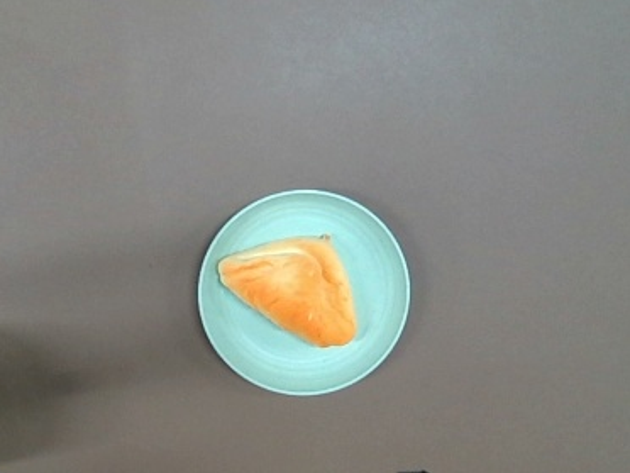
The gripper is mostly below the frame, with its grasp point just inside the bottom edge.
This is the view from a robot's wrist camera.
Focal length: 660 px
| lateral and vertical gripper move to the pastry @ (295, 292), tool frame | 4.7 cm right, 4.7 cm down. |
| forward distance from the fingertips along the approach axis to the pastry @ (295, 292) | 43.6 cm. |
